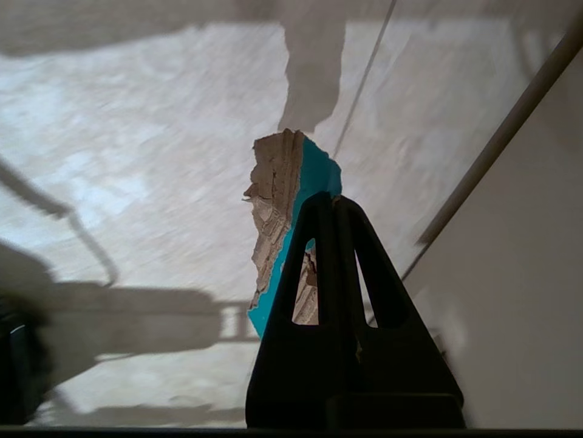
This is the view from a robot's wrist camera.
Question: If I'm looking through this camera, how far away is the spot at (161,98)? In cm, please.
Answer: 28.1

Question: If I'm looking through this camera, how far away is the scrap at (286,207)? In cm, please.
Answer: 15.1

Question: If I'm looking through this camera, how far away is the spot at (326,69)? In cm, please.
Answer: 27.7

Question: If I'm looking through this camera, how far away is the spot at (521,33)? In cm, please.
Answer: 26.9

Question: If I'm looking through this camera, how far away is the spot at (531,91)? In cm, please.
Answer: 30.3

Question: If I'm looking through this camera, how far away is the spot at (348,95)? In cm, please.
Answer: 29.4

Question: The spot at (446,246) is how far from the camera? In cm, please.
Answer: 38.5

